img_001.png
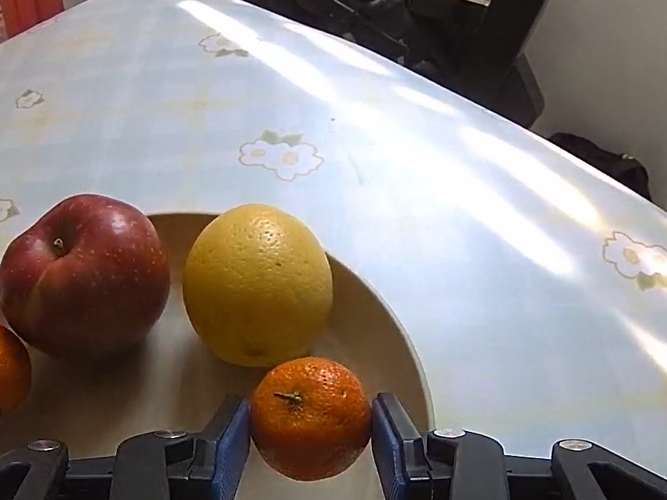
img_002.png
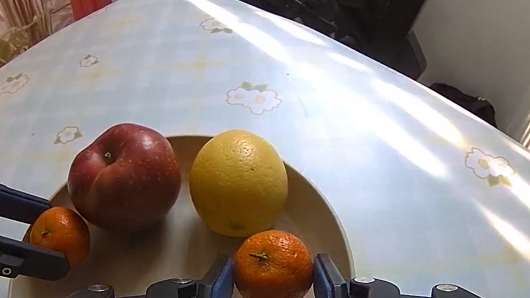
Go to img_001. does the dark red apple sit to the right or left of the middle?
left
